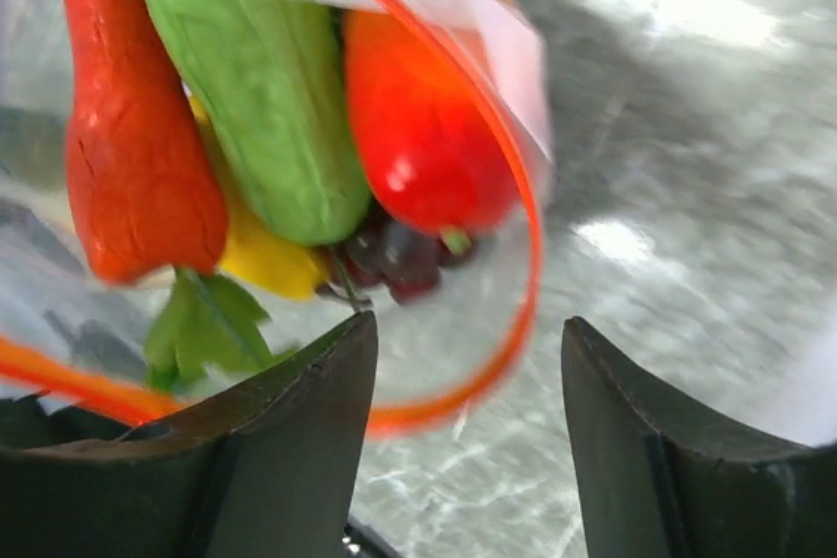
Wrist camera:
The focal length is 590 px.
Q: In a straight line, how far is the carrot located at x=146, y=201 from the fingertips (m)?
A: 0.096 m
